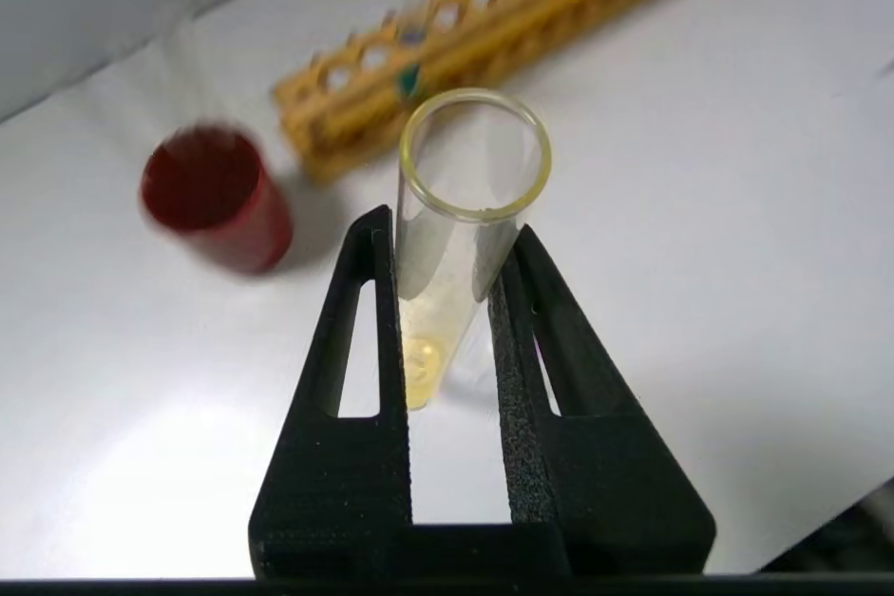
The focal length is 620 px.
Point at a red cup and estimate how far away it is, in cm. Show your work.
Location: (212, 198)
Opposite edges: (156, 149), (291, 238)
Apparent size = √((291 − 156)² + (238 − 149)²) = 162 px
Physical size ≈ 10.6 cm
Depth = focal length × physical size / apparent size = 620 × 10.6 / 162 = 40.6 cm
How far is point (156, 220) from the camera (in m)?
0.379
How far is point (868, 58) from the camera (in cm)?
44.5
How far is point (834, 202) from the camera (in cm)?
40.8
